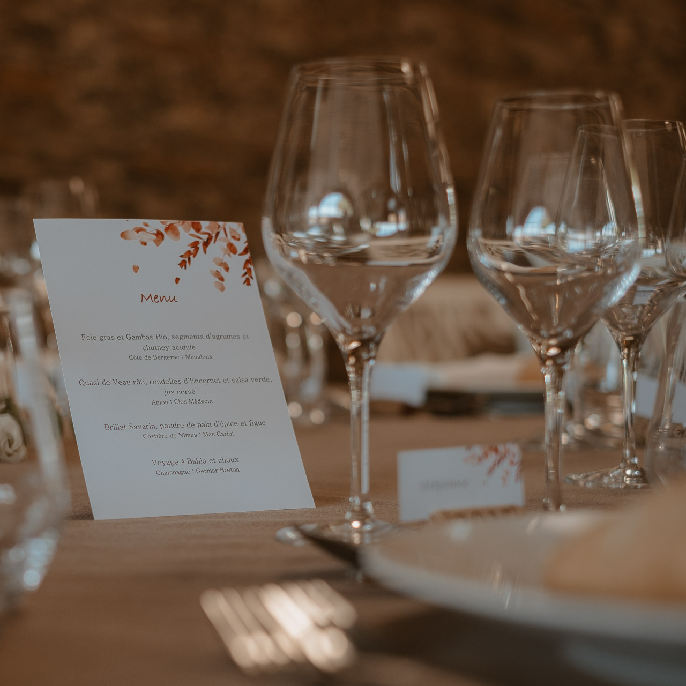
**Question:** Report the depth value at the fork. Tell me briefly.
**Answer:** The fork has a depth from the camera of 52.2 cm.

